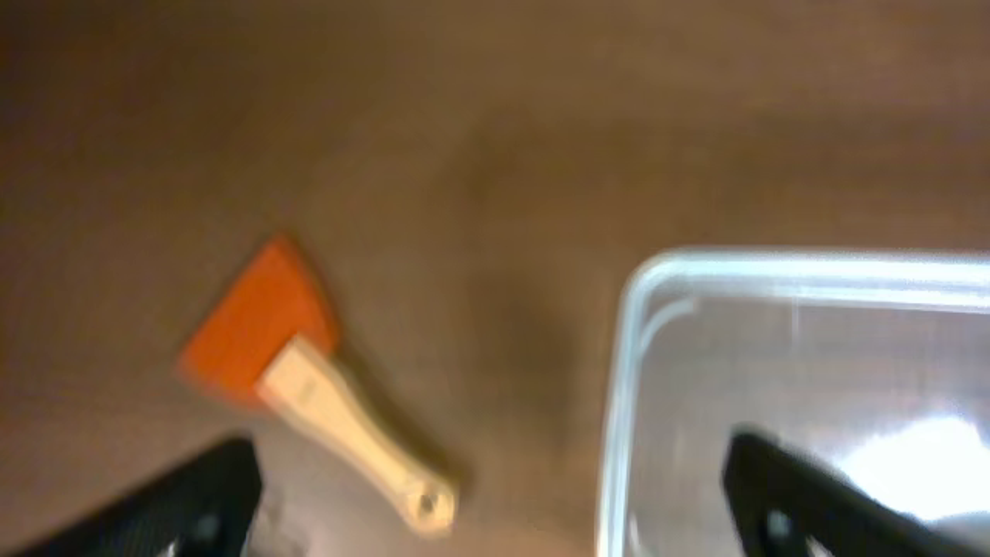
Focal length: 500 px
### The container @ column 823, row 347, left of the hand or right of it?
right

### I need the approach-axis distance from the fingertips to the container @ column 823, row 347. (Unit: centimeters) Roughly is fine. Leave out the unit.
14

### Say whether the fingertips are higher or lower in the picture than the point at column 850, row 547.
higher

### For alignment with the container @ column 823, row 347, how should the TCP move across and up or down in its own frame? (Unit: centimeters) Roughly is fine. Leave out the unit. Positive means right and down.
17, 7

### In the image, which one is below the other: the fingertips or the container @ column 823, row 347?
the fingertips

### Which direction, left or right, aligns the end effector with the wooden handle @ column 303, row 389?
left

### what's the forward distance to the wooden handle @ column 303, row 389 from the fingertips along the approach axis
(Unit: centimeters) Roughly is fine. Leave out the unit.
15

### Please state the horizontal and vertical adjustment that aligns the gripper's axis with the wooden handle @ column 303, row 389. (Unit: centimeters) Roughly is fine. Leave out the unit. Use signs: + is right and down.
-11, 10

